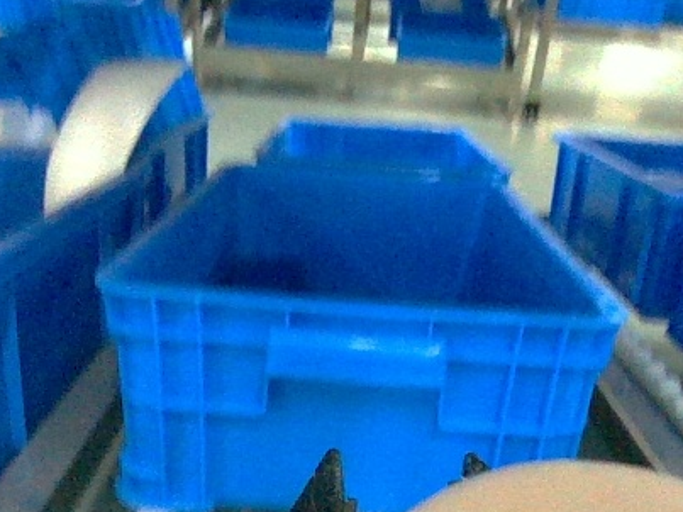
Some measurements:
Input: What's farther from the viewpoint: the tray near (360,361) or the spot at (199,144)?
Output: The spot at (199,144) is deeper.
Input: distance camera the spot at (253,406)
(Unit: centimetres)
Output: Roughly 39.9 cm from the viewpoint.
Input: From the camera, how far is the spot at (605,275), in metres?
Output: Its depth is about 0.858 m.
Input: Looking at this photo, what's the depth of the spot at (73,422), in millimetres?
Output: I'd estimate 473 mm.
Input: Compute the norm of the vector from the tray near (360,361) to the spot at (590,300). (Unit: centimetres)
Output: Somewhere around 14.5 cm.
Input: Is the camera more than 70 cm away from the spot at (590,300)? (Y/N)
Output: N
